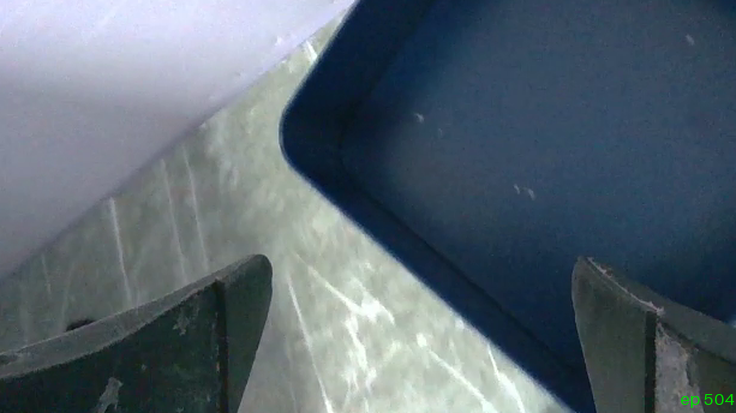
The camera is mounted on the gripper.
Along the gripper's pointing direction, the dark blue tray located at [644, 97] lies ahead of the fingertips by 0.103 metres.
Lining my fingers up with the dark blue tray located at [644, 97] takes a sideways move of 0.096 metres right.
